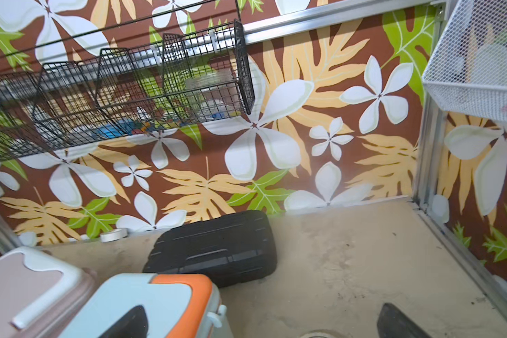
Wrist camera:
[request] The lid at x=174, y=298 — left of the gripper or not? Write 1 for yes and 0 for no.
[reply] 1
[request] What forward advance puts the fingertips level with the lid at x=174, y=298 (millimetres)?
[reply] Roughly 107 millimetres.
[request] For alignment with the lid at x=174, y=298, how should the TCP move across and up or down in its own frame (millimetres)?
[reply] Left 93 millimetres, down 122 millimetres.
